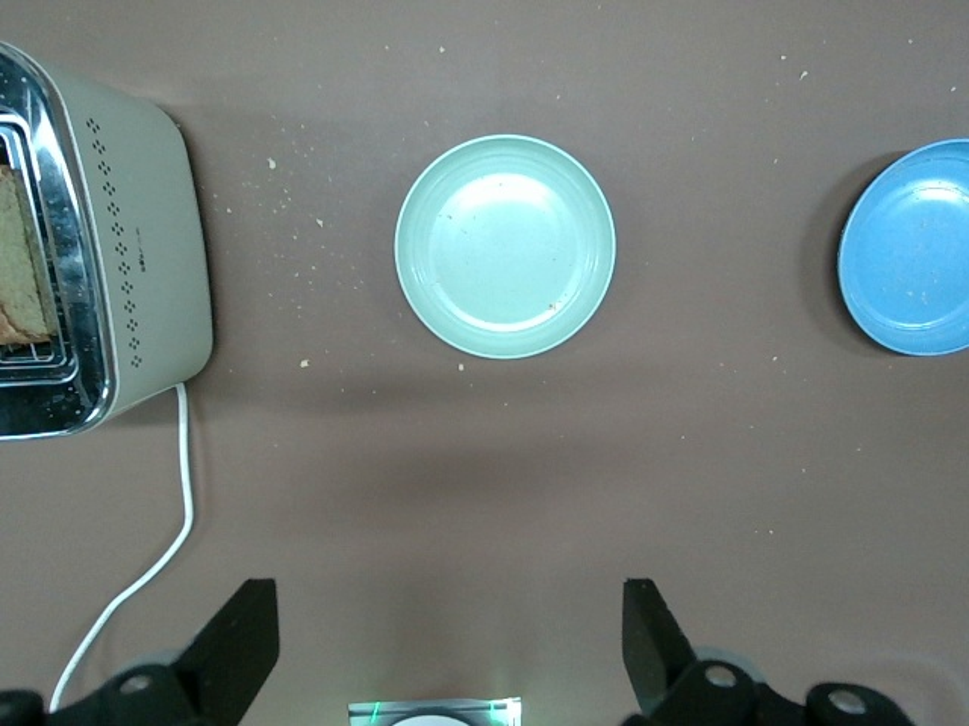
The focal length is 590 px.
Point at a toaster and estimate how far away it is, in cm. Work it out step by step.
Position in the image: (96, 155)
Edge pixels: (105, 86), (105, 419)
Apparent span = 419 − 86 = 333 px
Real span ≈ 23.5 cm
Distance = focal length × real span / apparent span = 590 × 23.5 / 333 = 41.6 cm
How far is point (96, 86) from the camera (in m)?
0.40
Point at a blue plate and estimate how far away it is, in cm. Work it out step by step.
Position in the image: (903, 260)
Edge pixels: (903, 158), (903, 351)
Apparent span = 351 − 158 = 193 px
Real span ≈ 18.1 cm
Distance = focal length × real span / apparent span = 590 × 18.1 / 193 = 55.3 cm
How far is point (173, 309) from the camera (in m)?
0.47
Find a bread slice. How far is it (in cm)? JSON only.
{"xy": [24, 324], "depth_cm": 36.0}
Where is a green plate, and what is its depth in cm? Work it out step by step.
Position in the image: (506, 233)
Edge pixels: (505, 135), (505, 357)
Apparent span = 357 − 135 = 222 px
Real span ≈ 19.9 cm
Distance = focal length × real span / apparent span = 590 × 19.9 / 222 = 52.9 cm
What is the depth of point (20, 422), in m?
0.39
